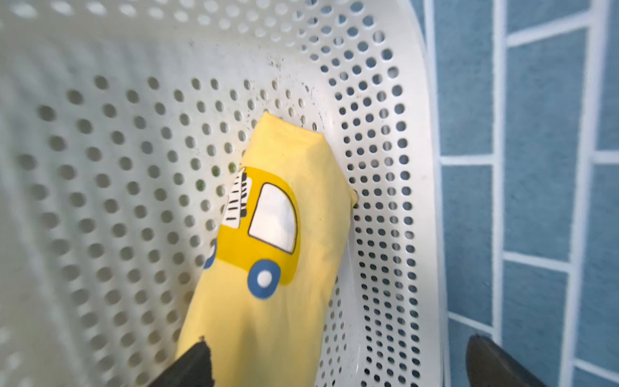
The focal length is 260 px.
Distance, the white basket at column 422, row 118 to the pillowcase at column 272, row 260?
5.2 inches
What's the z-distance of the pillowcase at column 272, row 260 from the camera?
6.0 inches
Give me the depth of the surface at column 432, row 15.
6.5 inches
